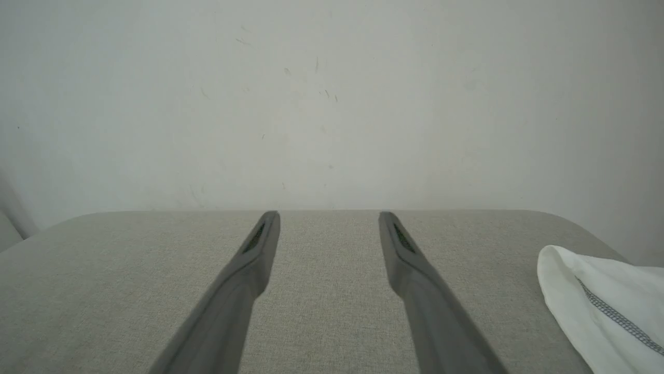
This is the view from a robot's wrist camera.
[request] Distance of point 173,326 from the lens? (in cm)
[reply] 25.8 cm
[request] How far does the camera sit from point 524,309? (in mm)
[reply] 250 mm
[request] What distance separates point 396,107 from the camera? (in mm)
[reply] 530 mm
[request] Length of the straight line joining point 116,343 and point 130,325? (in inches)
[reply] 0.8 in
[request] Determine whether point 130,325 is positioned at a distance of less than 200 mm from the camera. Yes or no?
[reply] no
